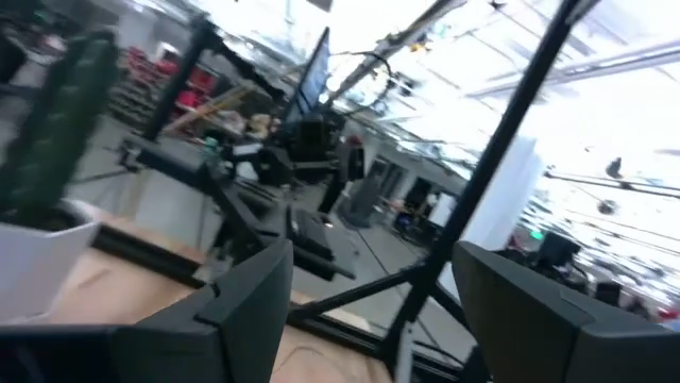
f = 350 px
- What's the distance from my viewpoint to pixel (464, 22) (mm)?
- 4043 millimeters
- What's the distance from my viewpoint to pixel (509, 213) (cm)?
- 401.4 centimeters
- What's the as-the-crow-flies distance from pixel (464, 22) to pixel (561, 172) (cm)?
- 232.3 centimeters
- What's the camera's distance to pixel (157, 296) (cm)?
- 59.4 centimeters
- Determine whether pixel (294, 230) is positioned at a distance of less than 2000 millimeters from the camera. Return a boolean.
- true
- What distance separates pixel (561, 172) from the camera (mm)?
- 4530 millimeters
